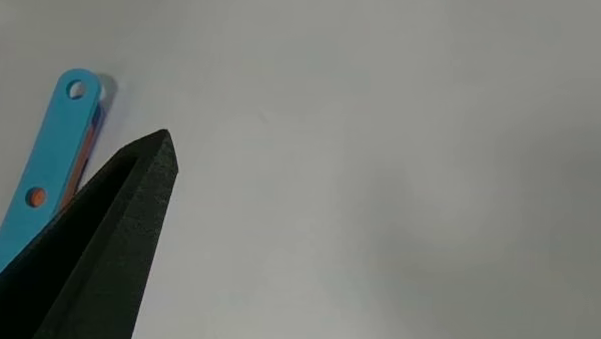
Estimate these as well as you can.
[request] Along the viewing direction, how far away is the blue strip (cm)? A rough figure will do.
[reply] 29 cm
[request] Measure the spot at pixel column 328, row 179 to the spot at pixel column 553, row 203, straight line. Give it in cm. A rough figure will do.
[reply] 9 cm
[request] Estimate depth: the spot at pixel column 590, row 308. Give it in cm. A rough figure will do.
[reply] 24 cm
